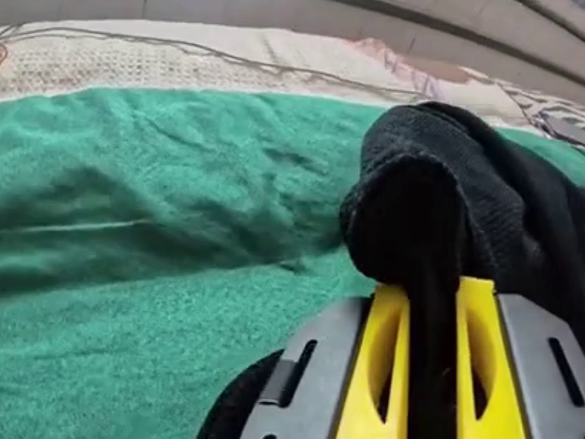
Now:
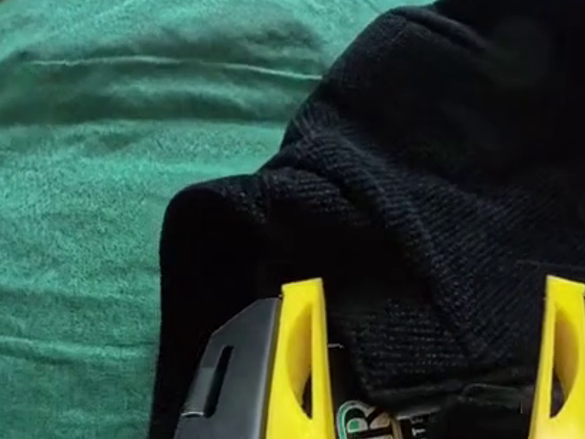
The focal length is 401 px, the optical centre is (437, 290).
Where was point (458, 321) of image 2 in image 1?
out of view
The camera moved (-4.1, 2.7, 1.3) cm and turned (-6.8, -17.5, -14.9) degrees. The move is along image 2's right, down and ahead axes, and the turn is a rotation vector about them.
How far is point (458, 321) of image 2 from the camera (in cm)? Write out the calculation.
Match in image 1: out of view, so can't triangulate
Depth by eye ≈ 18.2 cm
